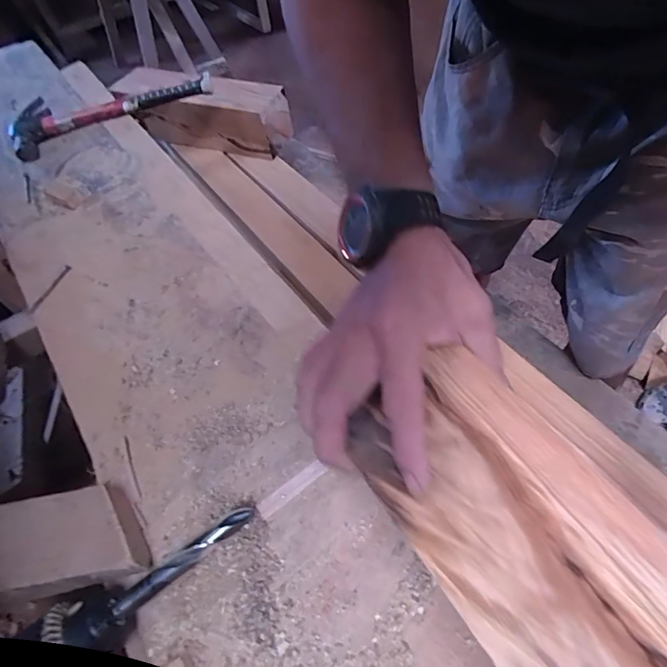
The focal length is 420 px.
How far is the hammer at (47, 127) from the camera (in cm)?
73.3
